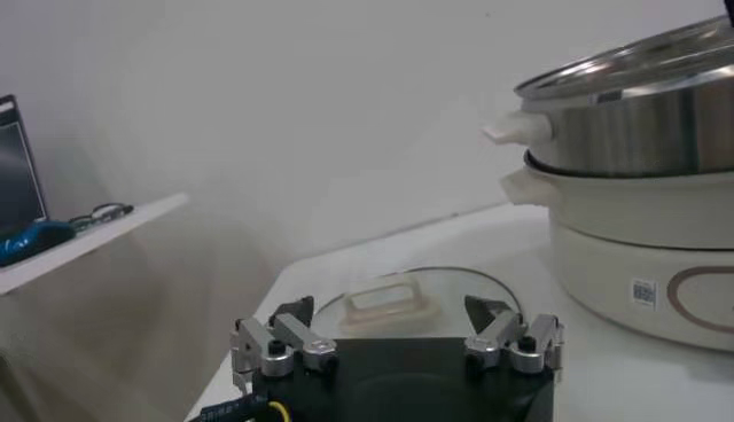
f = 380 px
Between the cover at (454, 281) and the steamer at (642, 195), which is nearer the lens?

The steamer

whether the spot at pixel (664, 244) is farther from the viewer than the spot at pixel (139, 333)

No

Next: depth of the spot at pixel (83, 73) minus depth of the spot at pixel (665, 95).

48.1 cm

Checking: how far is the spot at pixel (615, 239) from my camera right now?

29.5 cm

What's the camera's distance to the spot at pixel (664, 376)?

27.6 cm

